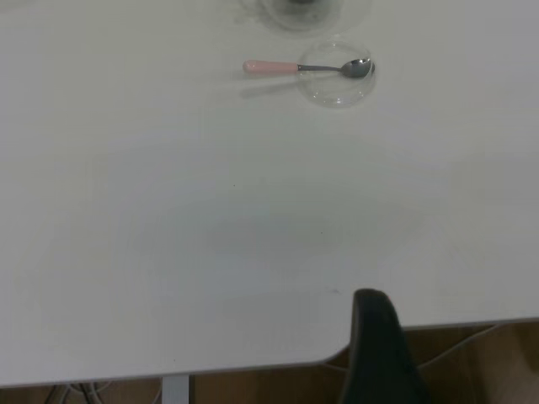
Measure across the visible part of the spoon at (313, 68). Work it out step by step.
Real size ≈ 14.3 cm
Endpoints: (243, 69), (374, 68)
Size in pixels = √((374 − 243)² + (69 − 68)²) = 131 px
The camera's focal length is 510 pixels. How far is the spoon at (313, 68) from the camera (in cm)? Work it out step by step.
Distance = focal length × real size ÷ size in pixels = 510 × 14.3 ÷ 131 = 55.7 cm
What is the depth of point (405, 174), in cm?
51.9
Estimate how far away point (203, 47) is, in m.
0.59
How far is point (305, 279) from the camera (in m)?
0.48
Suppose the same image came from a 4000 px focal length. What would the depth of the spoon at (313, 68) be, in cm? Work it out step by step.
Distance = focal length × real size ÷ size in pixels = 4000 × 14.3 ÷ 131 = 436.6 cm
